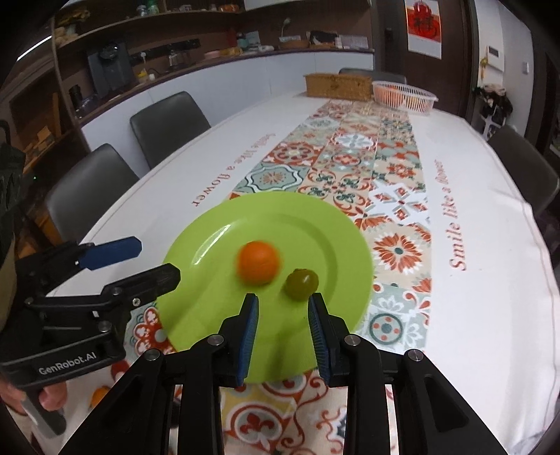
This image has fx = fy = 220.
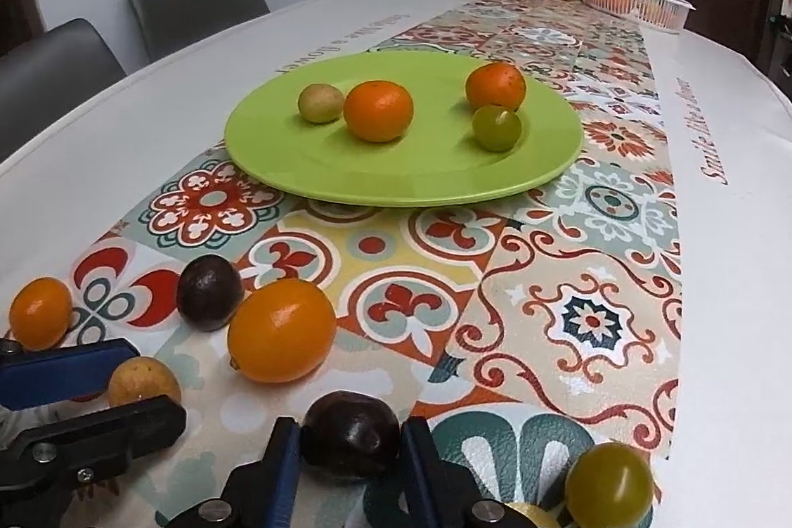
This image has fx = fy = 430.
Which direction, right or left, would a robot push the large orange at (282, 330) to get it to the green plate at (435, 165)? Right.
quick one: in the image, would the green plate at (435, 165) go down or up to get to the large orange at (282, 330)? Down.
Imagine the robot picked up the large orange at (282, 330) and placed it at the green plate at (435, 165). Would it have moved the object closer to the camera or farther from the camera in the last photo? Farther.
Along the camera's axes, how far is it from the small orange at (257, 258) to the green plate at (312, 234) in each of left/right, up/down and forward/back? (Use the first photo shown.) Right by 5.4 cm; up by 2.2 cm; forward by 4.7 cm.
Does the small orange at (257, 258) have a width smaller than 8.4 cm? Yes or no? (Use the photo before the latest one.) Yes.
